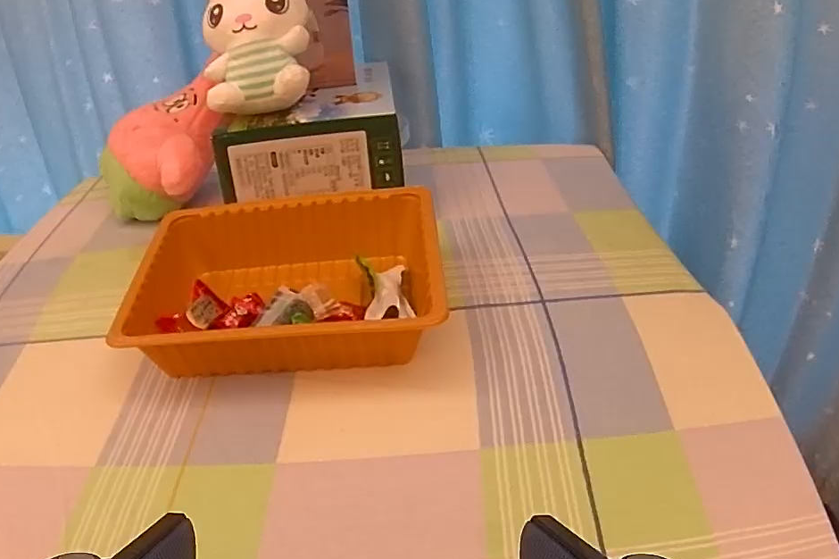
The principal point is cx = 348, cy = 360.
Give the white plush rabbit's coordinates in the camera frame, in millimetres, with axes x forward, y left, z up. (651, 108, 374)
